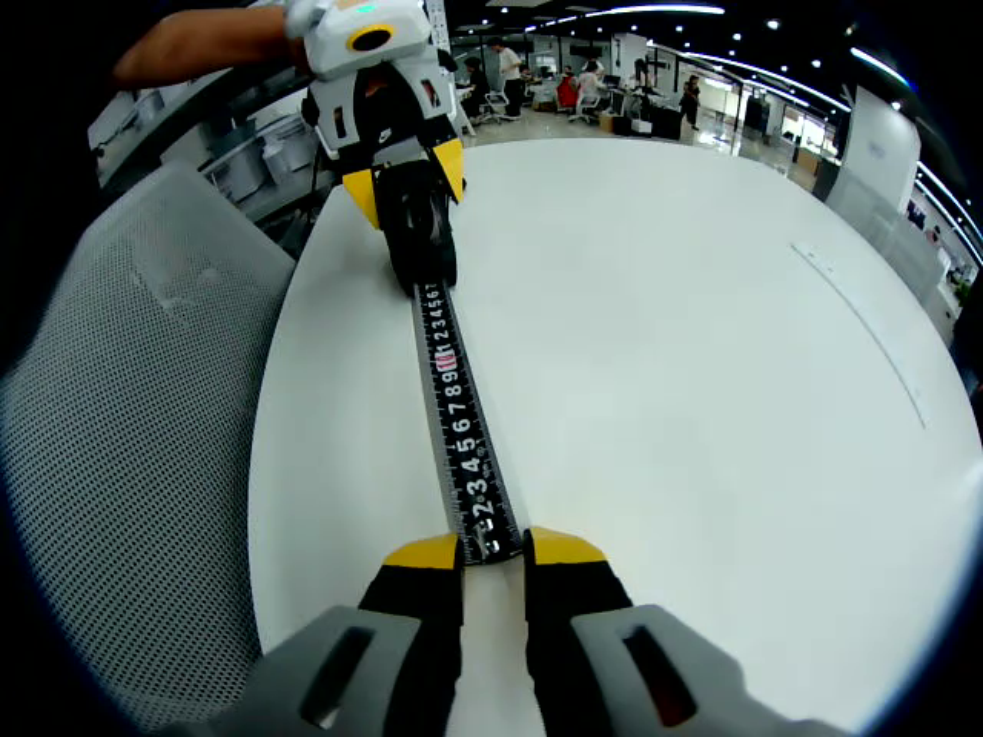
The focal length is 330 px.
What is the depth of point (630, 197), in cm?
30.9
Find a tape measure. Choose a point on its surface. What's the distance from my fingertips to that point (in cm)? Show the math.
Where the fingertips would meet: pixel (507, 529), depth ~ 12.5 cm
Tape measure: pixel (476, 498), depth ~ 12.2 cm
Ahead = object depth - fingertip depth = 12.2 - 12.5 = -0.3 cm
Right of the fingertips ~ -1.2 cm
Down from the fingertips ~ -1.6 cm
Straight-line distance = sqrt(ahead**2 + right**2 + down**2) = sqrt((-0.3)**2 + (-1.2)**2 + (-1.6)**2) = 2.0 cm
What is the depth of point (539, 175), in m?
0.358
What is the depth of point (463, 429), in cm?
14.5
